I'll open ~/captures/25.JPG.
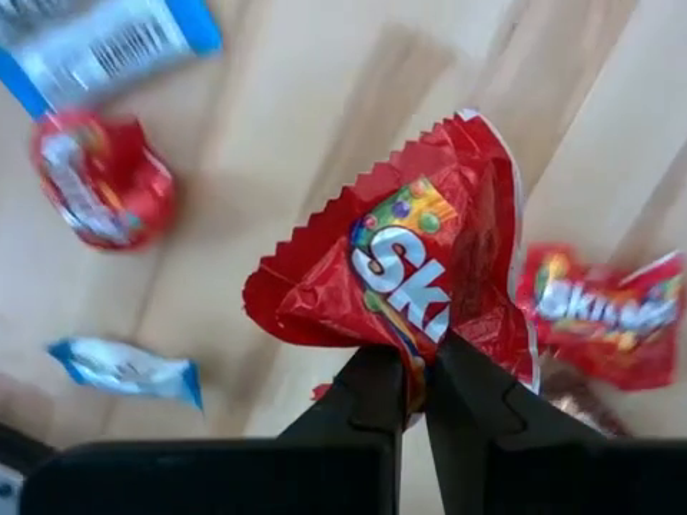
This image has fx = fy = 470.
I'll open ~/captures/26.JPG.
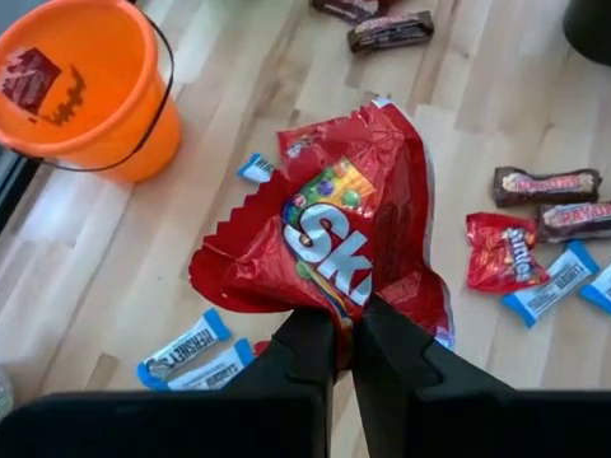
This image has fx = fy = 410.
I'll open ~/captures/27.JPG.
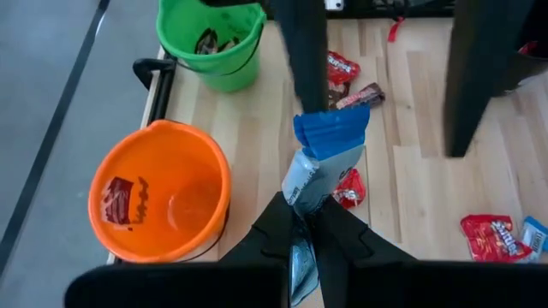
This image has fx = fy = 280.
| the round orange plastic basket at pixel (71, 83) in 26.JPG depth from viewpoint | 17.4 inches |
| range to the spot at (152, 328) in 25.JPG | 9.6 inches |
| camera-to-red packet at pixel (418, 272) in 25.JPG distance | 3.5 inches |
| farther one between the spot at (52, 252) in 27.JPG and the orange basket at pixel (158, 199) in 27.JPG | the spot at (52, 252) in 27.JPG |
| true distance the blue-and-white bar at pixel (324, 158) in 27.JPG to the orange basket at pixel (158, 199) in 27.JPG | 15.7 inches |
